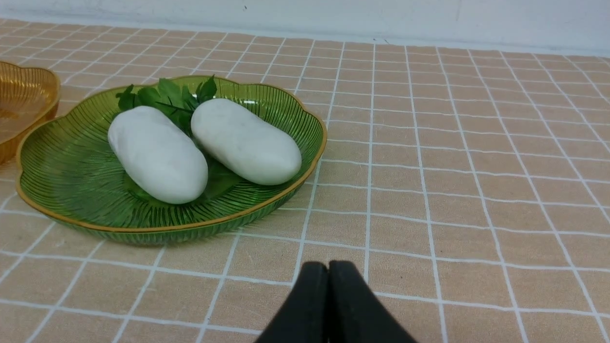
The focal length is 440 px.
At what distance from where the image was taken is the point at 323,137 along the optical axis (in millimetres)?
376

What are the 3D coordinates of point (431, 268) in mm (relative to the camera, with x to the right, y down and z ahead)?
(89, 68, 308)

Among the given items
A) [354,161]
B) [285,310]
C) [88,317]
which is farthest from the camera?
[354,161]

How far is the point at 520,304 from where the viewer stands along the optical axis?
283mm

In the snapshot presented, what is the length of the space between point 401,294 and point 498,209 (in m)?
0.133

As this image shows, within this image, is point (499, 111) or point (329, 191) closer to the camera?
point (329, 191)

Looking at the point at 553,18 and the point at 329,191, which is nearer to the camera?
the point at 329,191

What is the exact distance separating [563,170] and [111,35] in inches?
26.50

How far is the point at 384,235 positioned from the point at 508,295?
94 mm

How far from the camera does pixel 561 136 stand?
0.468m

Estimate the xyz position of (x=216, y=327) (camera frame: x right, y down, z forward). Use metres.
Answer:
(-0.053, 0.094, 0.267)

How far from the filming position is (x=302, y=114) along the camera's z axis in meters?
0.430

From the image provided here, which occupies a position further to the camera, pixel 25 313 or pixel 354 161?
pixel 354 161

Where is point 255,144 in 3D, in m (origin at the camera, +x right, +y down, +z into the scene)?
(-0.039, -0.022, 0.350)

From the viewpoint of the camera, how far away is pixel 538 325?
0.885 feet

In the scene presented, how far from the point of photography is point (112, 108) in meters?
0.440

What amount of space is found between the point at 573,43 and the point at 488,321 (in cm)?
59.5

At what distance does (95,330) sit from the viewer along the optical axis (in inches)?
10.40

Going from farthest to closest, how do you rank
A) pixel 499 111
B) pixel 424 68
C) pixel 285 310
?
pixel 424 68 > pixel 499 111 > pixel 285 310

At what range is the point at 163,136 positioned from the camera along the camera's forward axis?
13.76 inches

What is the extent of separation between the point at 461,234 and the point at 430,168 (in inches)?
3.65

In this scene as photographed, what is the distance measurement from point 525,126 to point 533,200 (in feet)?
0.467

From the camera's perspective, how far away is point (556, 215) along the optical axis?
0.358 metres
